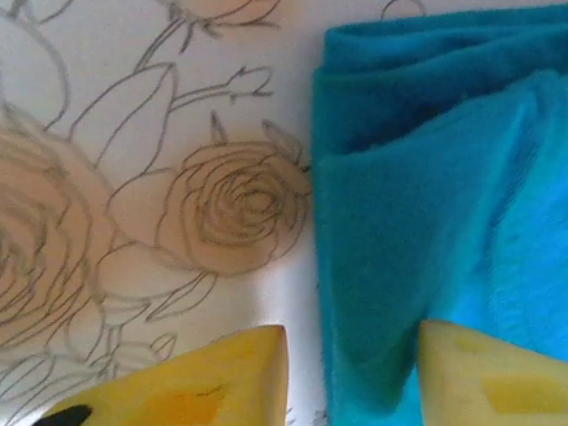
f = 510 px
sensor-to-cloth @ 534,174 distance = 4.1in
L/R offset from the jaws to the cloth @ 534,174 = Right: 1.5in
